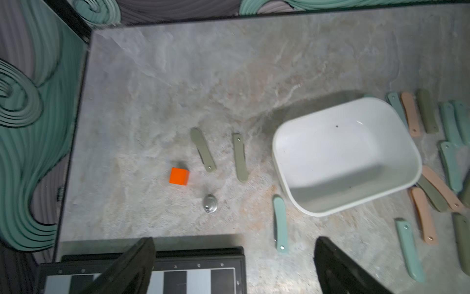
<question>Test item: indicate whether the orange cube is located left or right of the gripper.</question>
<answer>left</answer>
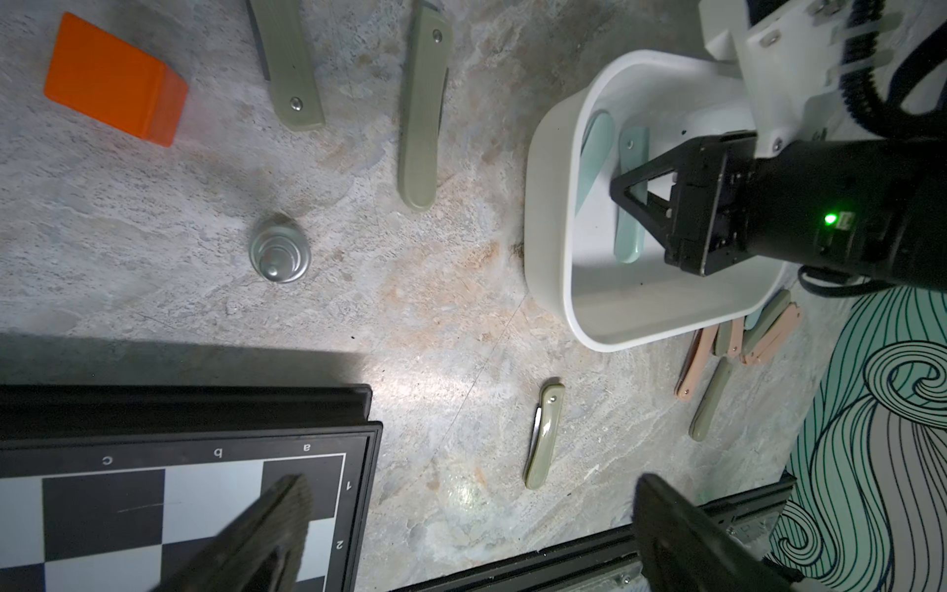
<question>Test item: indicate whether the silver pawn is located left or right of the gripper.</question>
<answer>left</answer>
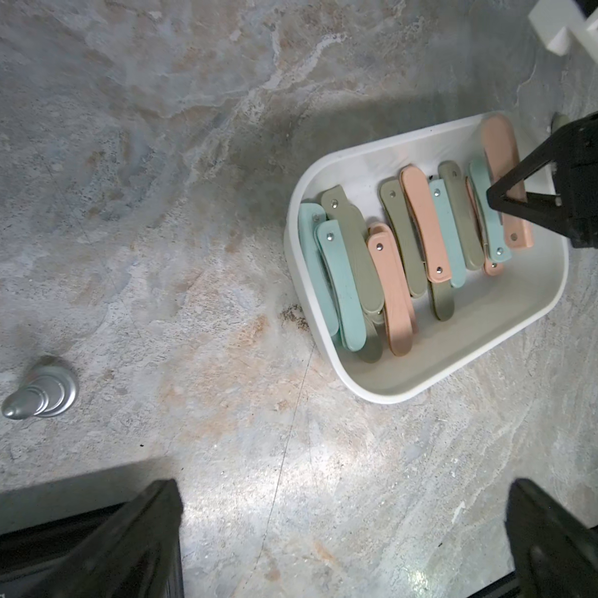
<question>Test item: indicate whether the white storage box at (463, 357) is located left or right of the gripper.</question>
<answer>right</answer>
